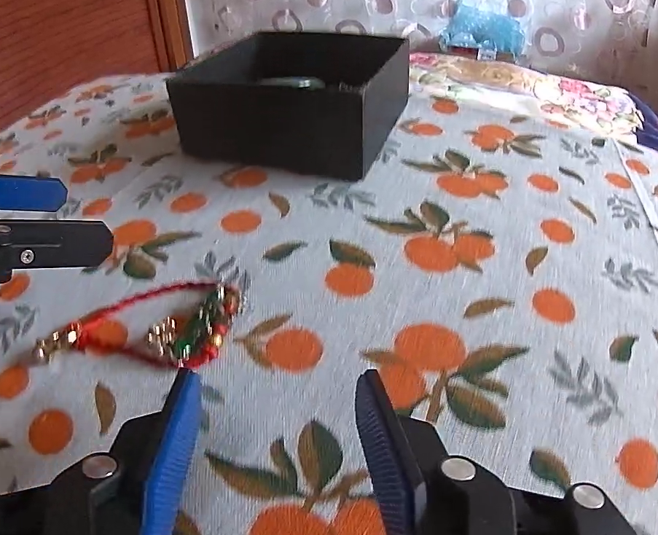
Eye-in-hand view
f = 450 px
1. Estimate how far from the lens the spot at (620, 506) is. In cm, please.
About 11.4 centimetres.
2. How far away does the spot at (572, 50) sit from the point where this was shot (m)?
About 1.632 metres.
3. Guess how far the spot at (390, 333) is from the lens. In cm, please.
About 17.5 centimetres.
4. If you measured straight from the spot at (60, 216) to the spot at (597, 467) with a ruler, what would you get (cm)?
About 30.6 centimetres.
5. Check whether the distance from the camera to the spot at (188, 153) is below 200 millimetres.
No.
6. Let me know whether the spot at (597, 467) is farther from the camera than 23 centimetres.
No.
